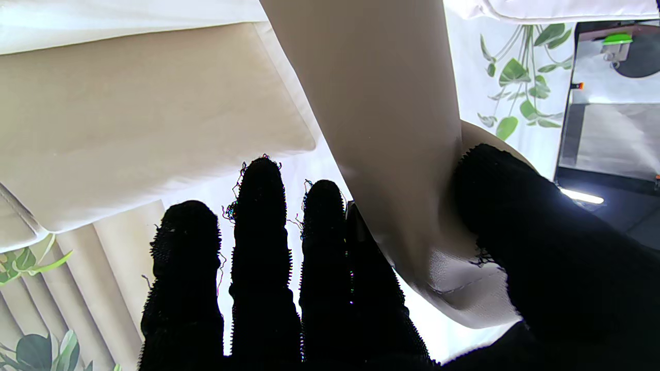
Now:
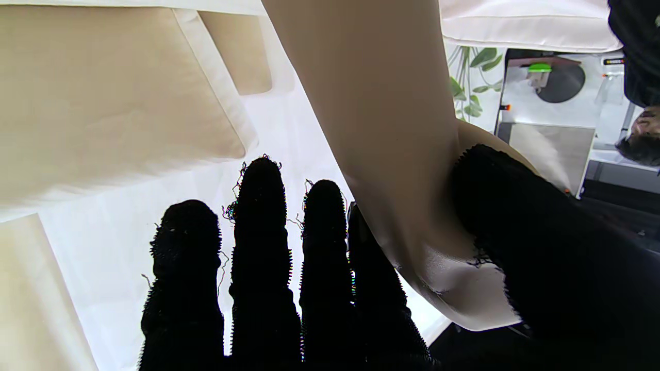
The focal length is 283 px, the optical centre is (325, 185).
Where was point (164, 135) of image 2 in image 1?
[249, 132]
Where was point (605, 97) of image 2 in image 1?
out of view
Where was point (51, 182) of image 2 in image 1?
[169, 174]
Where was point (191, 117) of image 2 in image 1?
[270, 115]
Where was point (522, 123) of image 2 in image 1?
[598, 103]
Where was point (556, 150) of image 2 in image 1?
[642, 132]
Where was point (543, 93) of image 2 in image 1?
[623, 67]
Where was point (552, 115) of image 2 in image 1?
[635, 91]
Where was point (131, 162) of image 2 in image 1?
[226, 156]
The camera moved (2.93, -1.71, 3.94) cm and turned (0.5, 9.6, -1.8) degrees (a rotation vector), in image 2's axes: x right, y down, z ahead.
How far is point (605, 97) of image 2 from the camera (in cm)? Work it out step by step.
Same point in image 1: out of view, so can't triangulate
Depth ≈ 212.9 cm
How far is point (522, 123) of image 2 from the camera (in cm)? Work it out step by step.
Same point in image 1: (598, 103)
Lens distortion: small
With the camera's turn undone = (598, 103) rotated by (-0.5, -9.6, 1.8) degrees = (520, 123)
Disparity in x = 520 − 522 = -2 px, too small to triangulate
Depth ≈ 271.9 cm
